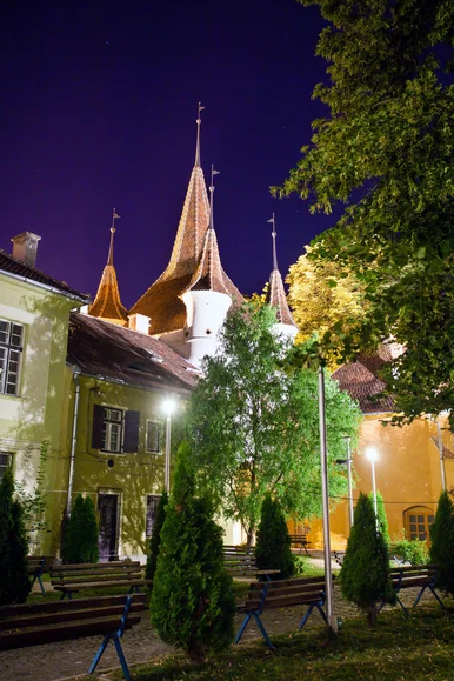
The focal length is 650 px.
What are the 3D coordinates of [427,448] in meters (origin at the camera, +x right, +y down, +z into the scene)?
(9.54, 5.15, 31.13)

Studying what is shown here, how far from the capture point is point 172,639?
8096mm

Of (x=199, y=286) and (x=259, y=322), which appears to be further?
(x=199, y=286)

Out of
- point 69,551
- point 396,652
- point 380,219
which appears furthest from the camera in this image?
point 69,551

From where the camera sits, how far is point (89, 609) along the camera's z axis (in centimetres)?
781

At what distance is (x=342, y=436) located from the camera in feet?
71.9

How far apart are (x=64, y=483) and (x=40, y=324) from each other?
16.9ft

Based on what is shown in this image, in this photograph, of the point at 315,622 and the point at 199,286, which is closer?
the point at 315,622

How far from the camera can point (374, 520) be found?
12.1 metres

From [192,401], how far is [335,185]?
39.6 feet

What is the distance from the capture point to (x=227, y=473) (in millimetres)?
20816

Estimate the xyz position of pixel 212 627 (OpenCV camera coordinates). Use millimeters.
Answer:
(-181, 3543, 8094)

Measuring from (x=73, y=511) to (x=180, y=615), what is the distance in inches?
482

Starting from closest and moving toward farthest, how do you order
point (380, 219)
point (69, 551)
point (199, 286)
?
point (380, 219), point (69, 551), point (199, 286)

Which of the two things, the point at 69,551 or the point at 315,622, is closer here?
the point at 315,622

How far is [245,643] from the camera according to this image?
971 cm

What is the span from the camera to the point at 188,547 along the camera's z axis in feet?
27.7

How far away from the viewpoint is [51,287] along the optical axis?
20.9 metres

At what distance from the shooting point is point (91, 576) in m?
13.4

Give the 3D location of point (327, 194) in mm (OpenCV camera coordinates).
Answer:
(1741, -2525, 11314)

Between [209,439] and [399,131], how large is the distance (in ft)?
43.7

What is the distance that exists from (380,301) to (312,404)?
1401cm

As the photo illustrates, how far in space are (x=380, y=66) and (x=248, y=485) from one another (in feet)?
45.9
